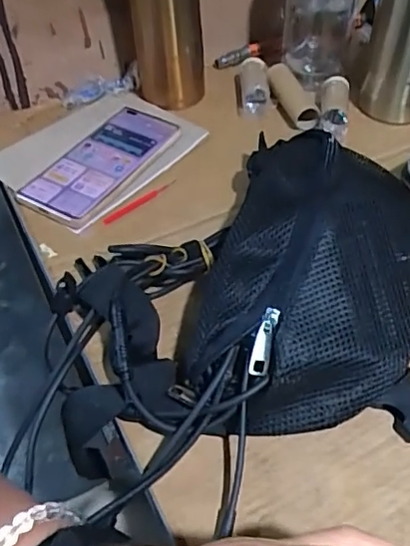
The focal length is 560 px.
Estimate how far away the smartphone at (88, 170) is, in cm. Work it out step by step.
Edge pixels: (42, 210), (159, 117)
Physical size across the line of sight ≈ 14.4 cm
Size in pixels = sqrt((159 - 42)^2 + (210 - 117)^2) = 149 px
Depth = focal length * physical size / size in pixels = 560 * 14.4 / 149 = 54.1 cm
